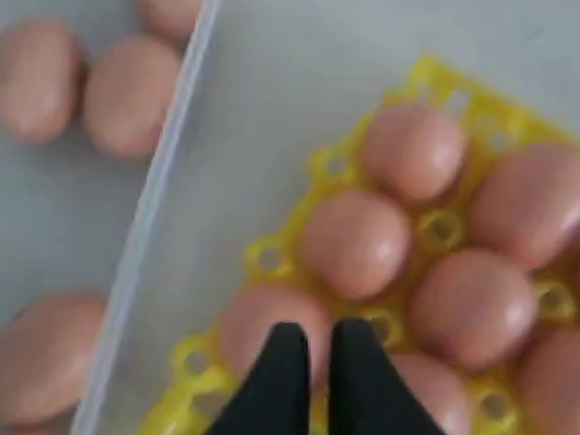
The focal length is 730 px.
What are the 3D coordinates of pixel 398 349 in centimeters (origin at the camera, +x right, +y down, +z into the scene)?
(3.9, 4.7, 26.2)

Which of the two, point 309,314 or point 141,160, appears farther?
point 141,160

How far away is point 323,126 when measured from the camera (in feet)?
1.099

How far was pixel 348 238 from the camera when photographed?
10.03 inches

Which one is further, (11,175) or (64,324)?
(11,175)

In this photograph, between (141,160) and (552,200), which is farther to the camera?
(141,160)

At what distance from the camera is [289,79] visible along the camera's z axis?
341 mm

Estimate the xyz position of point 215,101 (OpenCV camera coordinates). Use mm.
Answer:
(-35, -54, 337)

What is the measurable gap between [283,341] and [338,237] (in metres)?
0.149

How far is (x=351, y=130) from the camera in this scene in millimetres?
335

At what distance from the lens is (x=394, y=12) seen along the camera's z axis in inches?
13.85

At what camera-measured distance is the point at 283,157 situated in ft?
1.085

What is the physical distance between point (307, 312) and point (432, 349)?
47 mm

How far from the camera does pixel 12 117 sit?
0.953 ft

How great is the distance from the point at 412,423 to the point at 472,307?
0.544 feet

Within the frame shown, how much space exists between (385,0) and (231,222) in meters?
0.135

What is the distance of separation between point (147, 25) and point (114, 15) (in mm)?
31

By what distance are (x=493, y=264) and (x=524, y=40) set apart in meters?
0.150

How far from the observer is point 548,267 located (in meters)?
0.268

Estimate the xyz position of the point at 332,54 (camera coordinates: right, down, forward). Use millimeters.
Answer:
(20, -78, 345)

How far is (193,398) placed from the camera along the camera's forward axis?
0.922 ft
